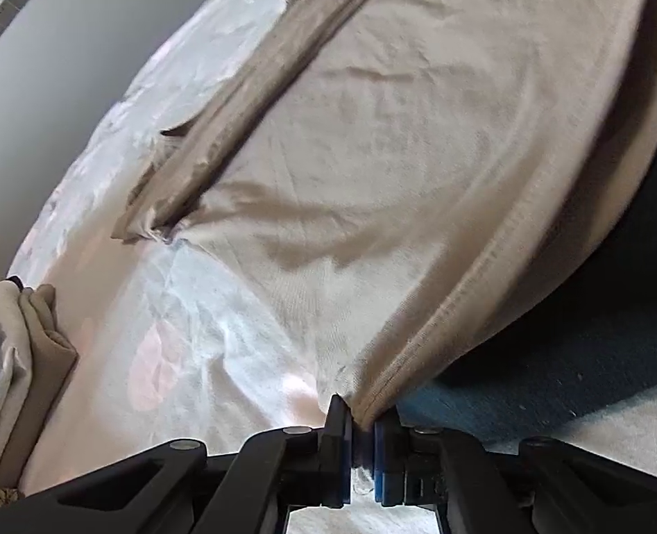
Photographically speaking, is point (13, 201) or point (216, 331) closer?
point (216, 331)

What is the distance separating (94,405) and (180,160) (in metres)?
0.257

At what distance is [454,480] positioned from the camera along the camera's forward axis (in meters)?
0.080

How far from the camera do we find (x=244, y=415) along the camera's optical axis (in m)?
0.255

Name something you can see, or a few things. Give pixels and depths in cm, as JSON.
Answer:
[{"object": "tan T-shirt", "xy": [431, 113], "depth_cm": 27.7}]

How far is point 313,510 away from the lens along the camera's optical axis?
197 millimetres

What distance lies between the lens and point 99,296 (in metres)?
0.504

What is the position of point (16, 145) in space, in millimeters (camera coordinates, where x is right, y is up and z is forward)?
(-1221, 477, 1710)

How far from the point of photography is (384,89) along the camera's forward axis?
0.327m

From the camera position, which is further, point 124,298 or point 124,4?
point 124,4

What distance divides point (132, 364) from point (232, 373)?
136mm

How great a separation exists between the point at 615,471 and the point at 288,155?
32.1 centimetres

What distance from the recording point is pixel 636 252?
0.139 meters

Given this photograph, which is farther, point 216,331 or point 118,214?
point 118,214

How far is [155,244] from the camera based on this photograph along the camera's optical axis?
1.518ft

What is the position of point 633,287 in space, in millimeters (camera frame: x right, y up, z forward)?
(93, -6, 139)

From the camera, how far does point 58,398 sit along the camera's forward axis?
1.485 ft

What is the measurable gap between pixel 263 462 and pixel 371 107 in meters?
0.277
